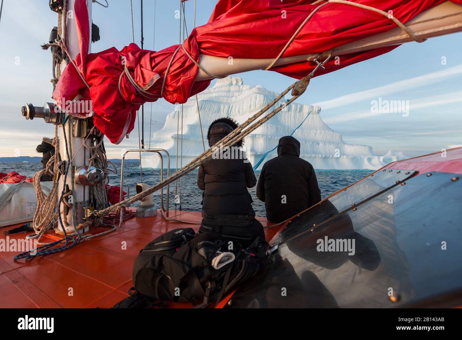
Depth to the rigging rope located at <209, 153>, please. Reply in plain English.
The depth is 2.06m.

